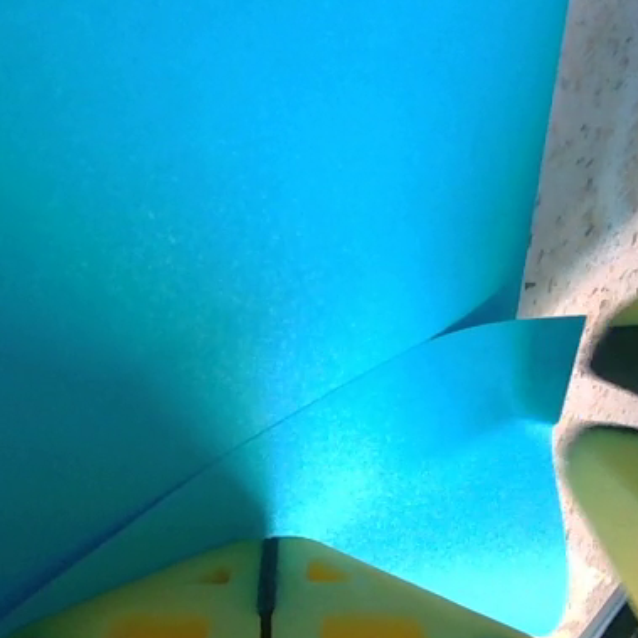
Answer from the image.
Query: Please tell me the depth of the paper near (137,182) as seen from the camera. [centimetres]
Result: 5.8 cm
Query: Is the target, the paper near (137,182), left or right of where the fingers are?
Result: left
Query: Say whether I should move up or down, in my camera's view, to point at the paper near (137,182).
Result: up
